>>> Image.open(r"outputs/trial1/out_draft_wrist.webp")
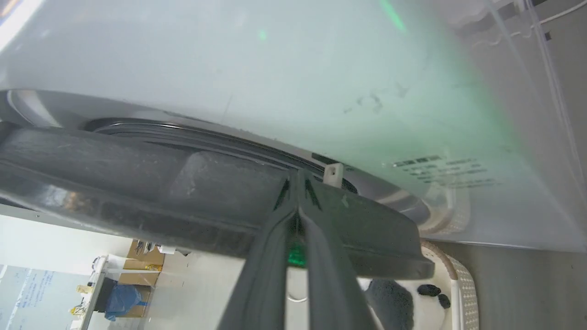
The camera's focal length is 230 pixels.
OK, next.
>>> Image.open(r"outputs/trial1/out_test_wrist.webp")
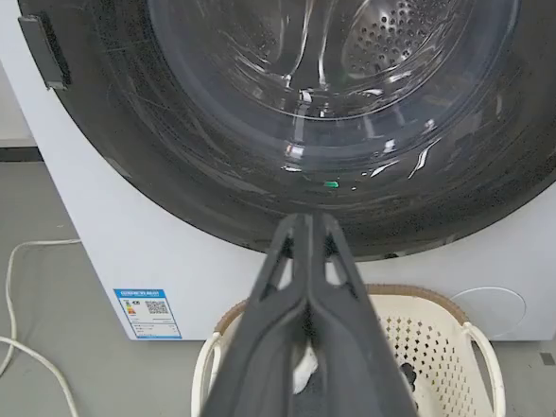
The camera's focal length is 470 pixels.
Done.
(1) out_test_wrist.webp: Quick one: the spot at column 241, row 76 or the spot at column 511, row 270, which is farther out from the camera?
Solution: The spot at column 511, row 270
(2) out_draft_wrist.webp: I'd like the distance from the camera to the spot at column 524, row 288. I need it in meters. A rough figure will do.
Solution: Approx. 0.37 m
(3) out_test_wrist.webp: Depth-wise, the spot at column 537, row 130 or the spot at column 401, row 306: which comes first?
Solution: The spot at column 537, row 130
